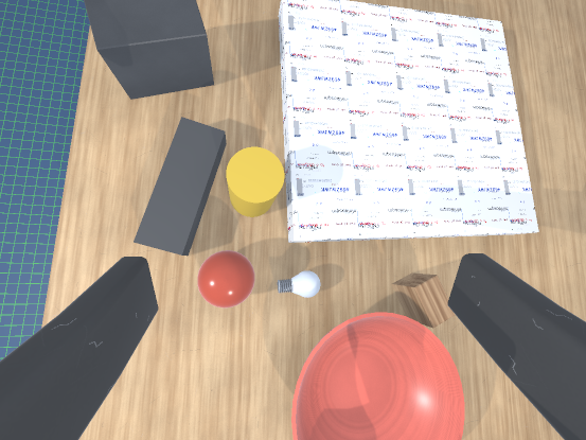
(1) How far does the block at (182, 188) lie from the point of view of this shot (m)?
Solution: 0.22
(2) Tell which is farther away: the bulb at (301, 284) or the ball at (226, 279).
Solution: bulb
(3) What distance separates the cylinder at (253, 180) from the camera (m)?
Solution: 0.19
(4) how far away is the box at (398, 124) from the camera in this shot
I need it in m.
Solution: 0.27
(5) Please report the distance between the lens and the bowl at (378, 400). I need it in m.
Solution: 0.25
